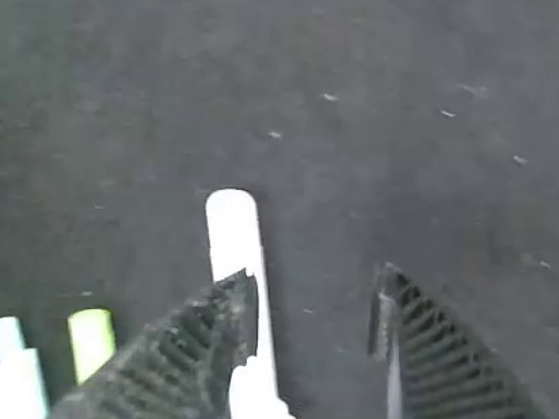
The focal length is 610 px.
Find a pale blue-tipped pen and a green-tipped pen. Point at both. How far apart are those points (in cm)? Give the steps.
Pale blue-tipped pen: pixel (8, 365), depth ≈ 16.8 cm
Green-tipped pen: pixel (90, 339), depth ≈ 16.9 cm
Gap across the image ≈ 2.3 cm
Depth gap = 16.9 - 16.8 = 0.1 cm
Distance = √(gap across the image² + depth gap²) = √(2.3² + 0.1²) = 2.3 cm
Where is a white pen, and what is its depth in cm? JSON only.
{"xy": [235, 236], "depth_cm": 16.4}
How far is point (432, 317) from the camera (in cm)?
11.2
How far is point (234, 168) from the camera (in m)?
0.166
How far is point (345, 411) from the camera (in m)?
0.184
